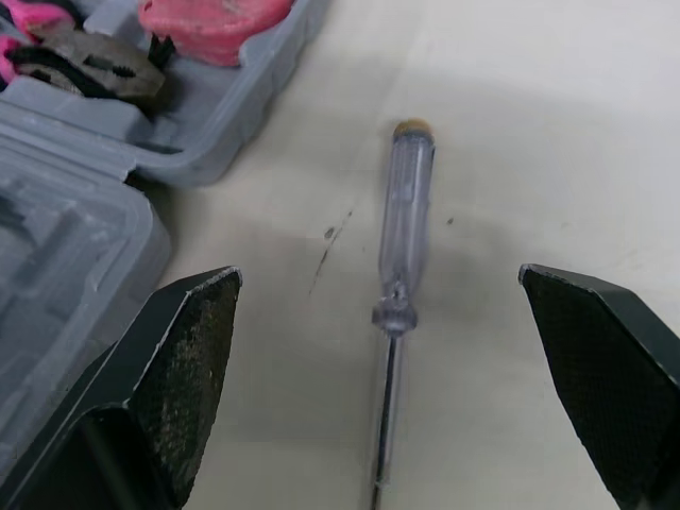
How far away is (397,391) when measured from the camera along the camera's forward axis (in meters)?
0.115

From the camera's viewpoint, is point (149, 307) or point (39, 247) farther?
point (39, 247)

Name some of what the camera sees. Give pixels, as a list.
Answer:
- clear-handled screwdriver (409,202)

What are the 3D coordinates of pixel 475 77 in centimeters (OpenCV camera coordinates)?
(5.0, -6.7, 15.5)

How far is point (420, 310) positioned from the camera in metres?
0.123

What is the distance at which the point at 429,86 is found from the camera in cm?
15.5

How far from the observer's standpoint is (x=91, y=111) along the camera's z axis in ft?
0.457

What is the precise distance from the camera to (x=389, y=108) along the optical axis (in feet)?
0.499

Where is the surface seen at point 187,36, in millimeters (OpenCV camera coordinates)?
(-55, -79, 148)

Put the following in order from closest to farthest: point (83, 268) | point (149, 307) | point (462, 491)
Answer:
point (149, 307) < point (462, 491) < point (83, 268)

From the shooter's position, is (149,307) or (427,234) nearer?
(149,307)

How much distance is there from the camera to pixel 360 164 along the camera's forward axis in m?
0.144

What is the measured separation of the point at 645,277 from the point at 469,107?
8.0cm

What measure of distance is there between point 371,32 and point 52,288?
147mm

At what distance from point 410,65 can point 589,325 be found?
123mm

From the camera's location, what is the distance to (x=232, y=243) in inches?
5.31

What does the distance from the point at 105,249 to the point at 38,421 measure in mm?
49

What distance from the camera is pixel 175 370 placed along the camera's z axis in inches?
2.53
